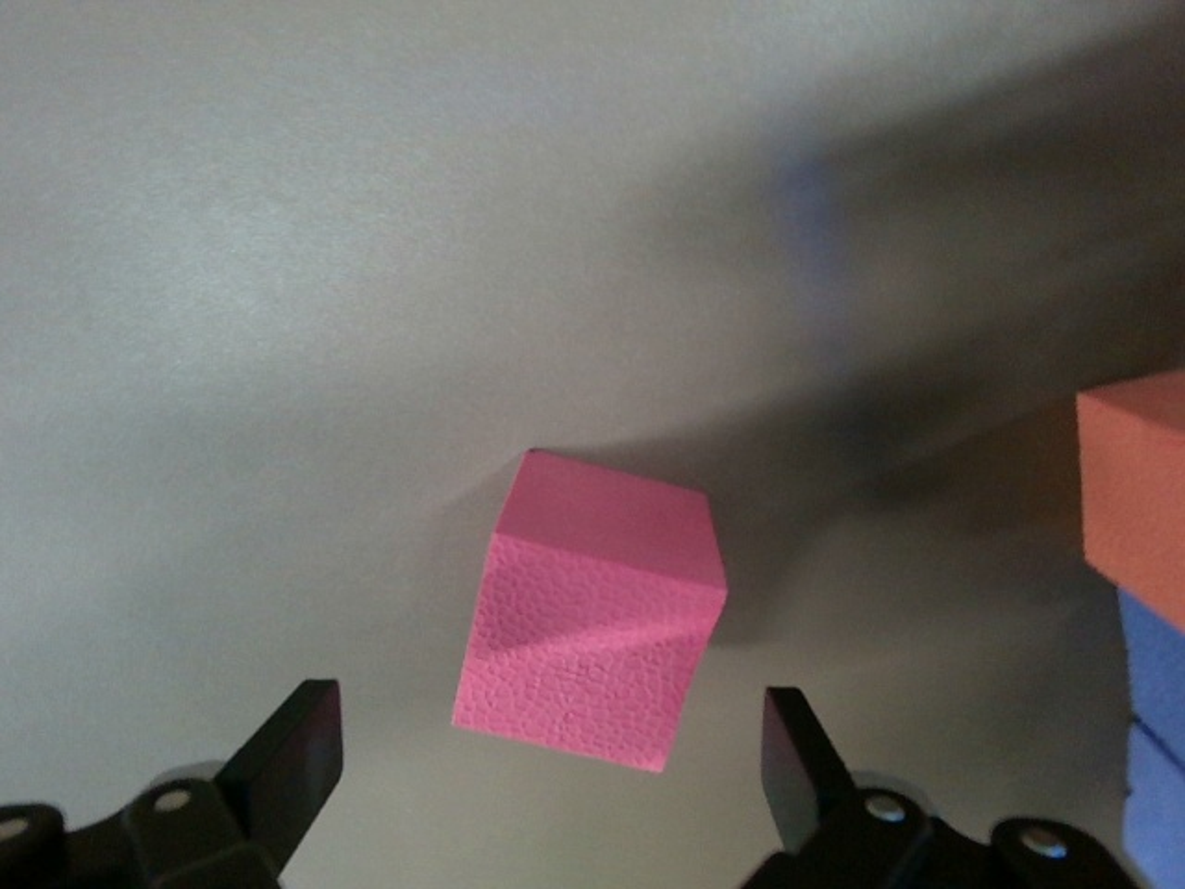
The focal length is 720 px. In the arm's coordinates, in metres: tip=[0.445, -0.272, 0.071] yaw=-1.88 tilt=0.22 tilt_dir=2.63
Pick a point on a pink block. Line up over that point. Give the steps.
Pink block: pixel (602, 582)
Spot straight below the gripper: (561, 668)
Gap right in the picture ≈ 0.012 m
Gap up in the picture ≈ 0.026 m
Picture right, in the arm's axes = (cos(yaw), sin(yaw)) = (cos(-1.88), sin(-1.88)) = (-0.304, -0.953)
Picture up, in the arm's axes = (-sin(yaw), cos(yaw)) = (0.953, -0.304)
Move = gap right × picture right + gap up × picture up = 0.012 × (-0.304, -0.953) + 0.026 × (0.953, -0.304) = (0.021, -0.019) m
New position = tip + move = (0.445, -0.272) + (0.021, -0.019) = (0.466, -0.291) m
Length of the move = √(0.021² + (-0.019)²) = 0.028 m
Lined up already (within 0.02 m)? 0.028 ≥ 0.02, so no
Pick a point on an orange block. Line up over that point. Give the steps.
Orange block: pixel (1130, 421)
Spot straight below the gripper: (561, 668)
Gap right in the picture ≈ 0.154 m
Gap up in the picture ≈ 0.056 m
Picture right, in the arm's axes = (cos(yaw), sin(yaw)) = (cos(-1.88), sin(-1.88)) = (-0.304, -0.953)
Picture up, in the arm's axes = (-sin(yaw), cos(yaw)) = (0.953, -0.304)
Move = gap right × picture right + gap up × picture up = 0.154 × (-0.304, -0.953) + 0.056 × (0.953, -0.304) = (0.007, -0.164) m
New position = tip + move = (0.445, -0.272) + (0.007, -0.164) = (0.452, -0.436) m
Length of the move = √(0.007² + (-0.164)²) = 0.164 m
Lined up already (within 0.02 m)? 0.164 ≥ 0.02, so no
